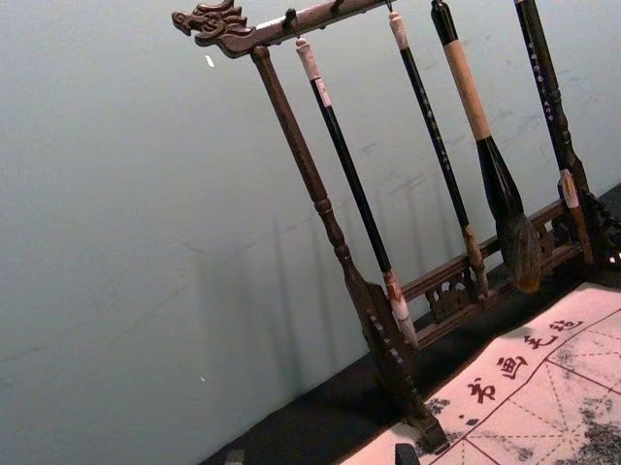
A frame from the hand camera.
<question>How far does the camera sit from the spot at (138, 432), in centimetres? No need to be exact. Format: JSON</question>
<answer>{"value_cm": 37}</answer>
<question>What is the distance between the camera and the spot at (439, 76), in centimetres? No need to be exact. Format: JSON</question>
<answer>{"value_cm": 42}</answer>
<question>Next, the distance between the spot at (353, 225) and the spot at (439, 76). In centimetres, please. No need to be exact. Format: JSON</question>
<answer>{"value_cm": 19}</answer>
<question>How far into the scene is the spot at (257, 429), counting from the camera, in centimetres? No need to be exact. Format: JSON</question>
<answer>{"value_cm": 28}</answer>
<question>How far is the spot at (353, 225) from me, looking through this camera, in centimetres? No need to be exact. Format: JSON</question>
<answer>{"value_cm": 41}</answer>
<question>the depth at the spot at (521, 342), in centimetres? No need to be exact. Format: JSON</question>
<answer>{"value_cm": 25}</answer>
<question>Who's closer to the camera, the spot at (473, 257) or the spot at (366, 149)? Format: JSON</question>
<answer>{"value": "spot at (473, 257)"}</answer>
<question>how far is it the spot at (473, 257) to the spot at (366, 149)
In centimetres, please. No need to be exact. Format: JSON</question>
<answer>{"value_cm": 18}</answer>
